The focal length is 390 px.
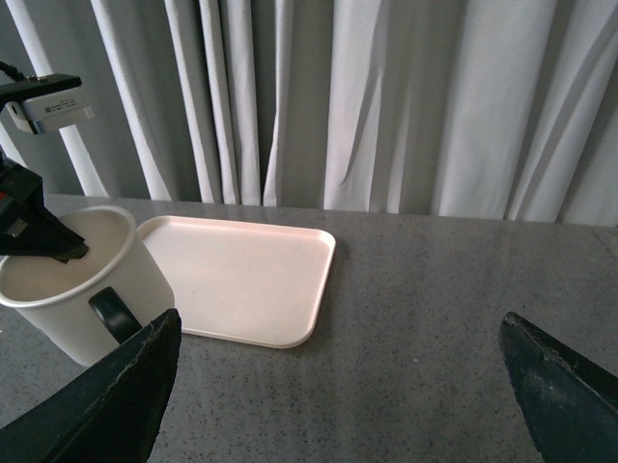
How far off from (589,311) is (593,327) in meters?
0.026

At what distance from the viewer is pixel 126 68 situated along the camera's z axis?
554 millimetres

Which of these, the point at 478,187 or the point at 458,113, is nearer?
the point at 458,113

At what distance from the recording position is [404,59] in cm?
49.7

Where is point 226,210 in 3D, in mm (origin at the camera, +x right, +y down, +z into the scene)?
(-142, -43, 657)

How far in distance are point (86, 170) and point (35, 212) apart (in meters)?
0.473

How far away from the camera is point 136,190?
0.726 meters

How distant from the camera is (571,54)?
450mm

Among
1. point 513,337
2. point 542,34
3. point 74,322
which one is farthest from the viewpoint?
point 542,34

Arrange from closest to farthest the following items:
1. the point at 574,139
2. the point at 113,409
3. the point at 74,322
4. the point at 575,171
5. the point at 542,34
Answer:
the point at 113,409, the point at 74,322, the point at 542,34, the point at 574,139, the point at 575,171

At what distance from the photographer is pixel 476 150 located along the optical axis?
545 millimetres

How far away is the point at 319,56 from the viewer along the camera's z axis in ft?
1.748

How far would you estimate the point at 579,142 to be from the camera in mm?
506

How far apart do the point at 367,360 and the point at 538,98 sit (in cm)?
39.6

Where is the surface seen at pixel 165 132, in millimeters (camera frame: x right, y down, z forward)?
(-240, -173, 640)

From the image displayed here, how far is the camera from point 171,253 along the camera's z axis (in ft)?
1.812

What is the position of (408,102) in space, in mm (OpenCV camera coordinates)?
(137, -184, 529)

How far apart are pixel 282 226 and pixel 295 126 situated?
0.509 ft

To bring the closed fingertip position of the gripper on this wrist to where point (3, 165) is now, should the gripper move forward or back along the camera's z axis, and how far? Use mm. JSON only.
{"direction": "forward", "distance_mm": 142}

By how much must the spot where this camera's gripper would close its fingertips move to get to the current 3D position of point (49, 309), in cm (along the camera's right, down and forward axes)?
(-16.7, 2.2, 13.4)

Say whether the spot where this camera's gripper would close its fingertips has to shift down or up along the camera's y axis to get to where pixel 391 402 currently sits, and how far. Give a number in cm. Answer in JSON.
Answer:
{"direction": "down", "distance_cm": 12.8}

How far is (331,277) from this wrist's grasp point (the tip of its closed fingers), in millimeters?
401

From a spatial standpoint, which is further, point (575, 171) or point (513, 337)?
point (575, 171)

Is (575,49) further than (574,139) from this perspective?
No

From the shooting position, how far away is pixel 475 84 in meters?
0.494

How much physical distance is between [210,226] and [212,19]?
0.954 feet

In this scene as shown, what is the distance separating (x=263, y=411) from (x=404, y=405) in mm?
126
